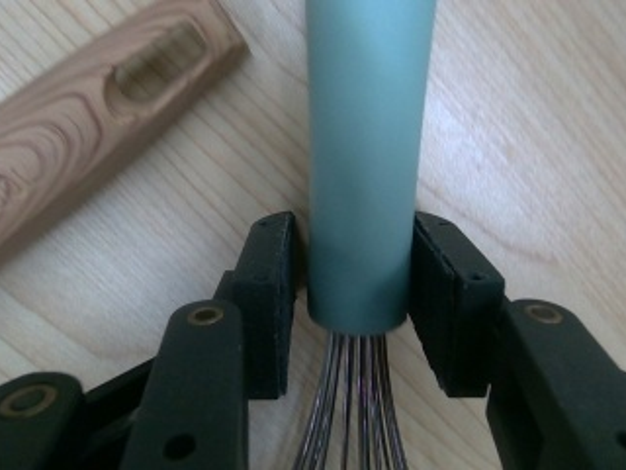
please estimate depth for the spot at (75,91)
(Unit: inches) No need to be exact. Answer in JSON.
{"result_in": 3}
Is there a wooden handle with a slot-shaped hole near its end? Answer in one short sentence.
Yes, there is a wooden handle with a slot-shaped hole near its end.
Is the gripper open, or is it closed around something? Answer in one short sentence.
The gripper looks closed around the teal handle.
Are the camera and the spot at (92,255) more than 5 in apart? Answer in JSON.
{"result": false}
Could you figure out which of the whisk at (366,147) and the spot at (503,132) is farther away? Answer in JSON.
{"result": "spot at (503,132)"}
farther from camera: the spot at (276,298) than the spot at (134,163)? Answer in JSON.
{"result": false}
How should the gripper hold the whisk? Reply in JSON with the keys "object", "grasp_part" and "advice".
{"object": "whisk", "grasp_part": "handle", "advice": "Grip the smooth handle firmly from both sides and avoid squeezing the thin wires, which could bend."}
